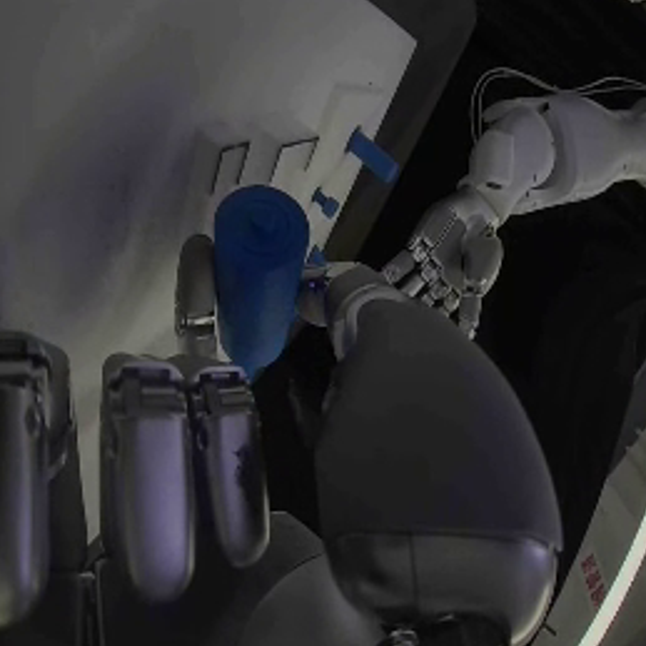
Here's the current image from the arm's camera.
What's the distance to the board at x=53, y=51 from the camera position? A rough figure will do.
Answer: about 0.05 metres
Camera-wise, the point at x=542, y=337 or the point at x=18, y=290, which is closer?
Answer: the point at x=18, y=290
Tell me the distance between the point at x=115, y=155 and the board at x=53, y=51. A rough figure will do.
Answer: about 0.03 metres
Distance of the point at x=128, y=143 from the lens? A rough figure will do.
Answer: about 0.08 metres
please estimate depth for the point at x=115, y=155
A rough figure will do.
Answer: about 0.08 metres
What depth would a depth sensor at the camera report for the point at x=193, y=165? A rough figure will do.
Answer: about 0.12 metres
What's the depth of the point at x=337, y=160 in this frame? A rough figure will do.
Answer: about 0.27 metres
